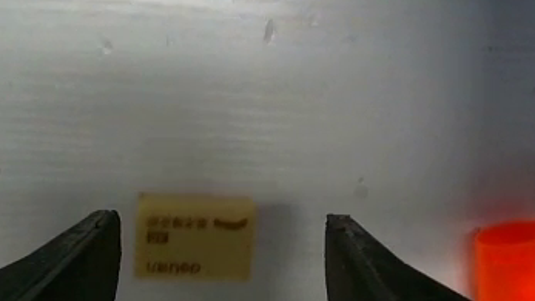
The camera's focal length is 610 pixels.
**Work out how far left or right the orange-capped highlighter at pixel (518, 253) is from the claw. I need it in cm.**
Probably 8.7cm right.

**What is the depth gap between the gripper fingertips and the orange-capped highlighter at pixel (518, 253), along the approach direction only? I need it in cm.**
That'd be 1.0cm.

